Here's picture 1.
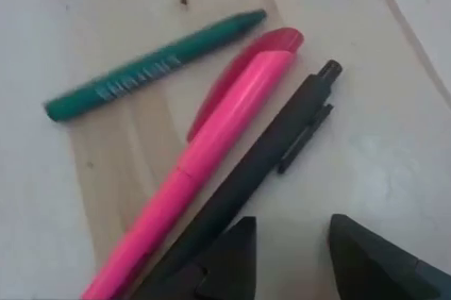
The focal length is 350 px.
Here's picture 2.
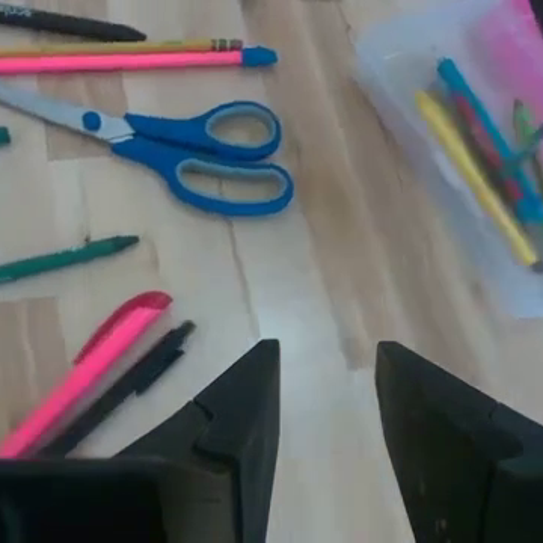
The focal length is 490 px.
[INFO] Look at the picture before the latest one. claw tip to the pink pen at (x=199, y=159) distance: 38 millimetres
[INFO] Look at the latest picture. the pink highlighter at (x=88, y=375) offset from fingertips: Left 102 millimetres, down 68 millimetres and forward 101 millimetres
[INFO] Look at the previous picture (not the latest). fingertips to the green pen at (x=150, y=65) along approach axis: 36 millimetres
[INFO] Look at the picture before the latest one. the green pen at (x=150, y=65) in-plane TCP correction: Left 51 millimetres and up 47 millimetres
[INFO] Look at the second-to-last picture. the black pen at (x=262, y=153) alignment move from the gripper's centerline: Left 11 millimetres and up 21 millimetres
